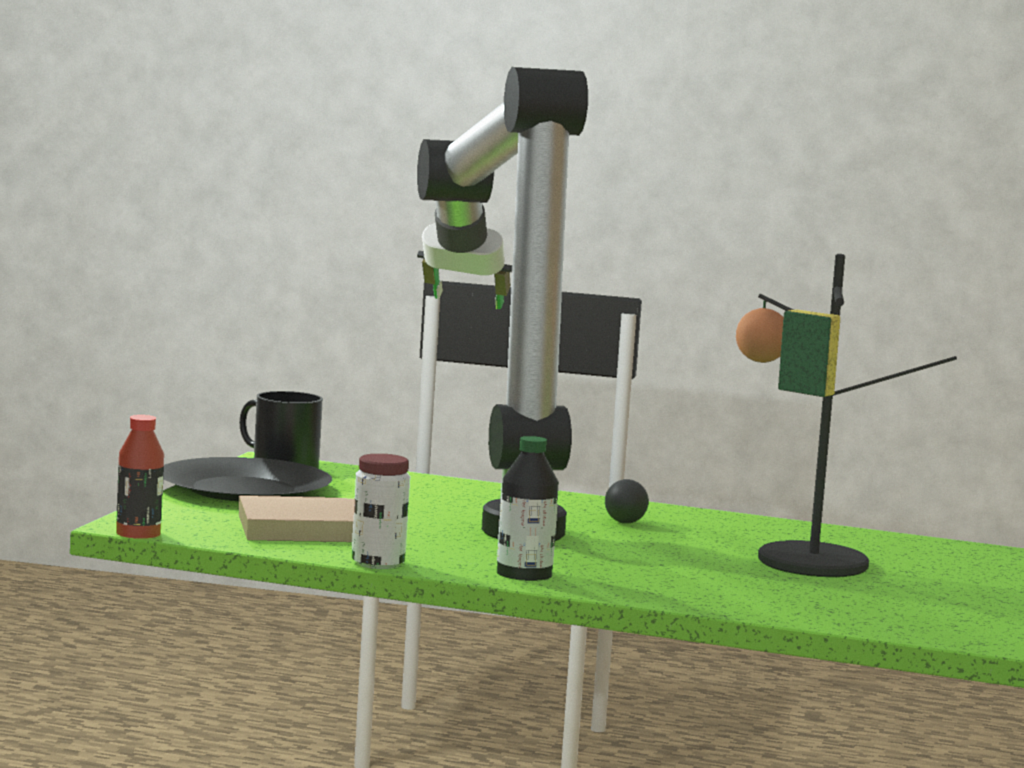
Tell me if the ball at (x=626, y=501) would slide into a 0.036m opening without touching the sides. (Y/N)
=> N.
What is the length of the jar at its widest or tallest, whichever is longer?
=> ~0.13m.
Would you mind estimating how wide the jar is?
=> ~0.06m.
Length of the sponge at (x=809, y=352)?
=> ~0.09m.
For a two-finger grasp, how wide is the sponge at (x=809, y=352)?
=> ~0.06m.
